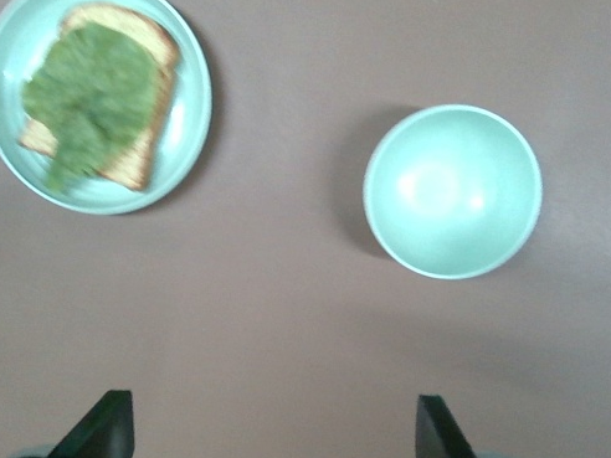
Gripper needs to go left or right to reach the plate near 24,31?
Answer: left
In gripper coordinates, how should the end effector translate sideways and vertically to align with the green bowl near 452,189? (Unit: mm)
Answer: right 138, up 83
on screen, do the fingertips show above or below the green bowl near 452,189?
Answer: below
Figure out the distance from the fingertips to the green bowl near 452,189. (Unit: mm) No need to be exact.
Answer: 308
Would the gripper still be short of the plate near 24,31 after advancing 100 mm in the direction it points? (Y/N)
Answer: Y
